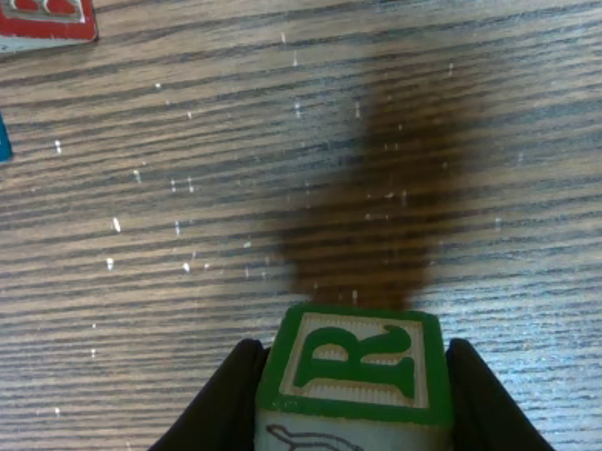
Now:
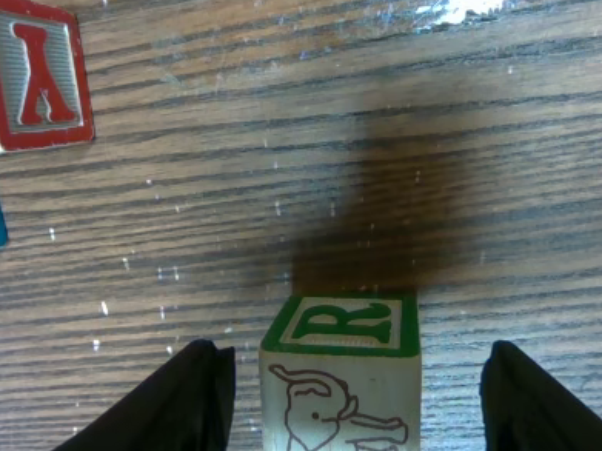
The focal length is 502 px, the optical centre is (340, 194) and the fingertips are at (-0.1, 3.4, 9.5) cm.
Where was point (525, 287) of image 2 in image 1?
[565, 190]
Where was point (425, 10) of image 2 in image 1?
out of view
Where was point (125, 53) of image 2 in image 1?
out of view
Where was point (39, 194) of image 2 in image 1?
[41, 104]
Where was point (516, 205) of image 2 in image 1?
[559, 99]
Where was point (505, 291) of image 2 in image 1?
[544, 196]
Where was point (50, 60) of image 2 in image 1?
out of view
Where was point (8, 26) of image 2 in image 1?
out of view
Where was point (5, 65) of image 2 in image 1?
out of view
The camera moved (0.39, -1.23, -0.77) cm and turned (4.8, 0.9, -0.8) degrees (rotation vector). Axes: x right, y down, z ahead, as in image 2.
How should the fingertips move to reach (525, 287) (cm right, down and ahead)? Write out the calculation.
Same point in image 1: (565, 190)
Lens distortion: small
Corrected for the turn = (565, 190) rotated by (-4.8, -0.9, 0.8) degrees = (556, 235)
Shift in y = 235 - 287 = -52 px
Pixels from centre = 235 - 194 = 41 px
Depth = (focal length * move down - pixels from centre * move ahead) / shift = (502 * (-1.23) - 41 * (-0.77)) / (-52) = (-617.46 - (-31.57)) / (-52) = -585.89 / (-52) = 11.3 cm
Right of the camera = (x - centre x) * depth / focal length = (525 - 340) * 11.3 / 502 = 4.2 cm
Down from the camera = (y - centre y) * depth / focal length = (287 - 194) * 11.3 / 502 = 2.1 cm
From the fingertips = (right, down, depth) - fingertips = (4.2, 2.1, 11.3) - (-0.1, 3.4, 9.5) = (4.3, -1.3, 1.8) cm
Is that point where the fingertips would close? no
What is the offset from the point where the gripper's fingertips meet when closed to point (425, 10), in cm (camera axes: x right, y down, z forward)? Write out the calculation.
Same point in image 1: out of view, so can't triangulate
Depth ≈ 10.5 cm
Right of the camera = (x - centre x) * depth / focal length = (425 - 340) * 10.5 / 502 = 1.8 cm
Down from the camera = (y - centre y) * depth / focal length = (10 - 194) * 10.5 / 502 = -3.8 cm
From the fingertips = (right, down, depth) - fingertips = (1.8, -3.8, 10.5) - (-0.1, 3.4, 9.5) = (1.9, -7.2, 1.0) cm
Is that point where the fingertips would close? no
